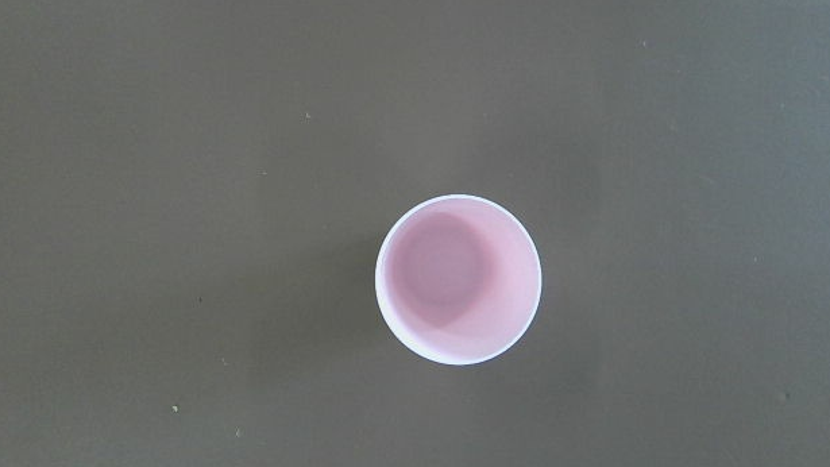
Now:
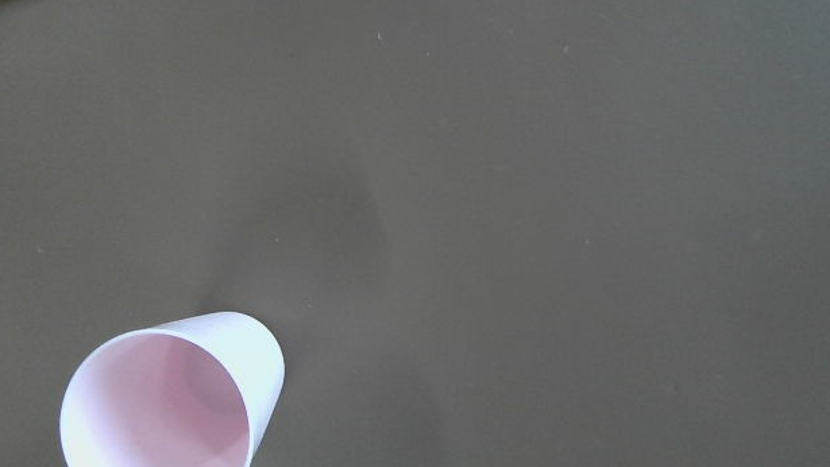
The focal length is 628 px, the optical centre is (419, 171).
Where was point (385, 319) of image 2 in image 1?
[580, 269]
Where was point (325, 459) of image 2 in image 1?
[496, 370]
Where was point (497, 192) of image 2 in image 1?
[698, 197]
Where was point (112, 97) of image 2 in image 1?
[415, 14]
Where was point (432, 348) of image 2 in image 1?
[611, 305]
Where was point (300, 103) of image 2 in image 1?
[566, 73]
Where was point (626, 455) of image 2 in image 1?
[736, 439]
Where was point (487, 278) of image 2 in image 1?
[671, 263]
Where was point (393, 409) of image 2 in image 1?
[564, 345]
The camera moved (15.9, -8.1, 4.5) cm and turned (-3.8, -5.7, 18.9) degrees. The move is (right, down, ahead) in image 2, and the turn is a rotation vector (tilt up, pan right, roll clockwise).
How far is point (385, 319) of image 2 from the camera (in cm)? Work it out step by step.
Same point in image 1: (580, 269)
Lens distortion: small
Without the rotation = (580, 269) rotated by (3.8, 5.7, -18.9) degrees = (664, 161)
Disparity in x = 664 - 385 = 279 px
Pixels from centre = 664 - 419 = 245 px
Depth = (focal length * move right - pixels from centre * move ahead) / disparity = (628 * 15.9 - 245 * 4.5) / 279 = (9985.2 - 1102.5) / 279 = 8882.7 / 279 = 31.8 cm
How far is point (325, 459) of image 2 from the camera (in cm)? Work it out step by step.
Same point in image 1: (496, 370)
Lens distortion: small
Without the rotation = (496, 370) rotated by (3.8, 5.7, -18.9) degrees = (612, 284)
Disparity in x = 612 - 325 = 287 px
Pixels from centre = 612 - 419 = 193 px
Depth = (focal length * move right - pixels from centre * move ahead) / disparity = (628 * 15.9 - 193 * 4.5) / 287 = (9985.2 - 868.5) / 287 = 9116.7 / 287 = 31.8 cm
